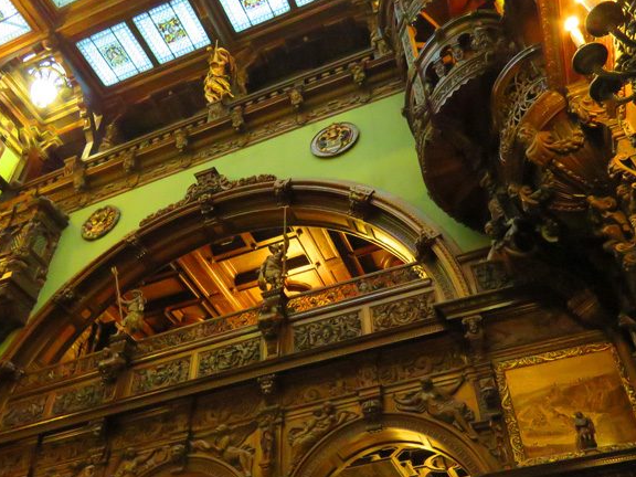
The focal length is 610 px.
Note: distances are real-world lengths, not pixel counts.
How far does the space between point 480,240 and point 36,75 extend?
11306 mm

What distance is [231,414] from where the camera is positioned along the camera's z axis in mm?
7412

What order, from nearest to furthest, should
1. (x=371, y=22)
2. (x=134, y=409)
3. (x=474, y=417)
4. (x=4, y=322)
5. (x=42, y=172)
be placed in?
(x=474, y=417) < (x=134, y=409) < (x=4, y=322) < (x=371, y=22) < (x=42, y=172)

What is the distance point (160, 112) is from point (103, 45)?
189 centimetres

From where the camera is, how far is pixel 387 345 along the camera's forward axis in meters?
6.99

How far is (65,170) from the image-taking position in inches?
495

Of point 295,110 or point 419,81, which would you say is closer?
point 419,81

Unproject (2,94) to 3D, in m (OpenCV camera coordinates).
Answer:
(-7.66, -3.50, 14.66)

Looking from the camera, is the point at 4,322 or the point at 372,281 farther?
the point at 4,322

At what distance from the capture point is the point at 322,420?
6803 mm

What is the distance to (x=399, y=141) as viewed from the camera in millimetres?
9494

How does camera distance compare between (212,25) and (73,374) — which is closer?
(73,374)

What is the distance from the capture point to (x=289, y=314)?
26.6ft

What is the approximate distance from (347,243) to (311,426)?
5.21 meters

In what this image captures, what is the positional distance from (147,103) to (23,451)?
8.56m

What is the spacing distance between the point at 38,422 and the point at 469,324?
19.7ft

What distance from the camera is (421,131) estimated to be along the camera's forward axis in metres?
7.54

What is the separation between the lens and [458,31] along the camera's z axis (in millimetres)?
7310

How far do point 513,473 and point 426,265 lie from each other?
119 inches

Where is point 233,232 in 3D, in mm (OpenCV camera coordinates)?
(-1437, -101, 10279)

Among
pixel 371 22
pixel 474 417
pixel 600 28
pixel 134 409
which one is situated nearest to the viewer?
pixel 600 28

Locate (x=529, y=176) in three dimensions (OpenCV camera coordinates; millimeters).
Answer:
(1957, -576, 5652)

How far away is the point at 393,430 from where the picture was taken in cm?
645
